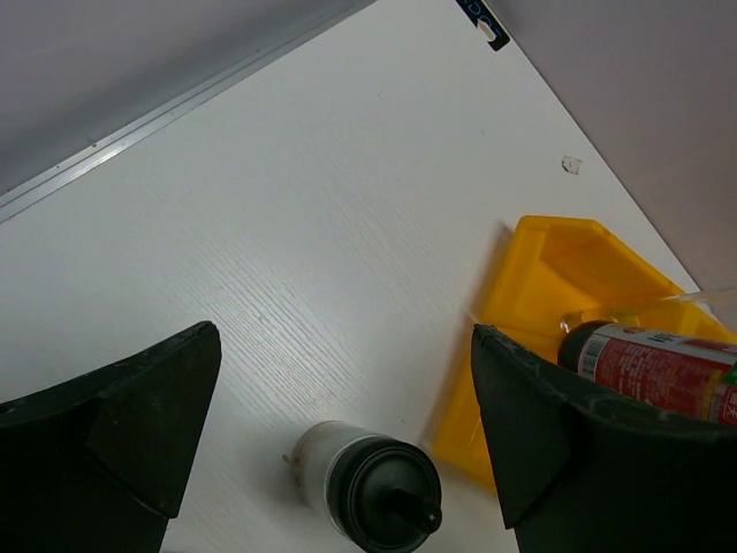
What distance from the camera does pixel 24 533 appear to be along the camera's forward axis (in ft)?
0.223

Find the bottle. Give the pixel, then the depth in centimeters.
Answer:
[646,368], 28.3 centimeters

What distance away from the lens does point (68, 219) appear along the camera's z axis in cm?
31.1

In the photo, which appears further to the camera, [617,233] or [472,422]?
[617,233]

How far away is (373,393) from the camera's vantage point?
0.372 meters

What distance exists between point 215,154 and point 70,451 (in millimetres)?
321

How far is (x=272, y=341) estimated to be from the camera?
348 mm

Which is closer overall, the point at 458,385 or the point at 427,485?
the point at 427,485

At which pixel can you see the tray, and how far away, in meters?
(553,271), 0.469 meters

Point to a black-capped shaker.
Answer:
(369,484)

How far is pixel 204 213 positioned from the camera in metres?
0.347

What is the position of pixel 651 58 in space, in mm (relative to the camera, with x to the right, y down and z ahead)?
(289, -221, 443)

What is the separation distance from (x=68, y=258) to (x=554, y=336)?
14.35 inches

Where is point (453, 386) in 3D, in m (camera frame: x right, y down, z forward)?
(0.083, 0.094, 0.401)

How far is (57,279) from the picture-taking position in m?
0.301

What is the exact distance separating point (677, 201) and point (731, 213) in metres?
0.051

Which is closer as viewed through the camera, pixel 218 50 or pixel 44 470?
pixel 44 470

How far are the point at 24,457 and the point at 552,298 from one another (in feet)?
1.534

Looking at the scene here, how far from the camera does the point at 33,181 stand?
0.312m

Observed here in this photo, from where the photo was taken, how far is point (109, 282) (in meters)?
0.313
